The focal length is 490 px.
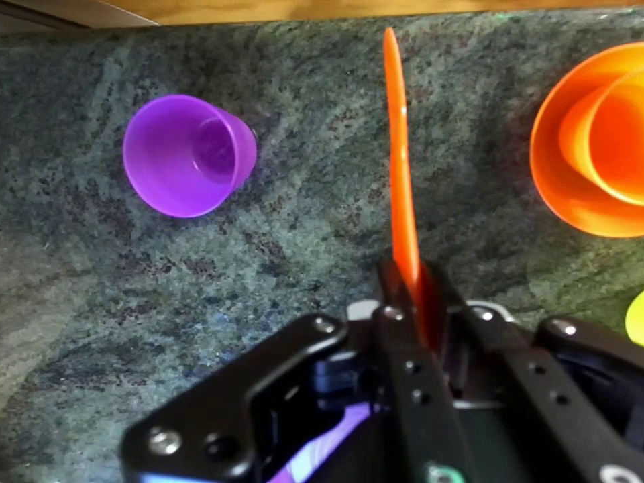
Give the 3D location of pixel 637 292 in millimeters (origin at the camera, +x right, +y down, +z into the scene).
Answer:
(239, 38, 376)

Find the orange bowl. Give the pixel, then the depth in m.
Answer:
(575, 202), 0.356 m

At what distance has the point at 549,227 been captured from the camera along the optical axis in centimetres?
37.3

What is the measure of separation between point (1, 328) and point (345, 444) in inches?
19.10

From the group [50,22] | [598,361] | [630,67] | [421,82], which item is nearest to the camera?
[598,361]

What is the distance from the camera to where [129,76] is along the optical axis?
389 millimetres

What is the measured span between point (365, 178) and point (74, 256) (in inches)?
10.39

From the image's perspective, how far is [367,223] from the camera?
0.391 metres

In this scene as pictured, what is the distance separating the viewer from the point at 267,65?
37.3 centimetres

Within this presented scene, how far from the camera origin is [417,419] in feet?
0.266

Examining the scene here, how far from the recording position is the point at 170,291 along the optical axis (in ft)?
1.406

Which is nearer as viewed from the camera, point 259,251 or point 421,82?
point 421,82

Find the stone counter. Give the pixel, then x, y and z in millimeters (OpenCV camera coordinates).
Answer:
(320, 135), at (-1, -82, 380)

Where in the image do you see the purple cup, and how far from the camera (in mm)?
(173, 154), 368 mm

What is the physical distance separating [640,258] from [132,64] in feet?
1.366

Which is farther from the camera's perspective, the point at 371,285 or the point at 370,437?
the point at 371,285

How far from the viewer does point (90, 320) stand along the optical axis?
0.445 m

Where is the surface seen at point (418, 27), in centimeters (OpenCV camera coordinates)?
(6.9, -15.4, 35.4)

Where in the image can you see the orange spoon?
(400, 161)

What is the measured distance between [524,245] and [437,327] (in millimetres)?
267

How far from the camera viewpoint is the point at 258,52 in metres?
0.372
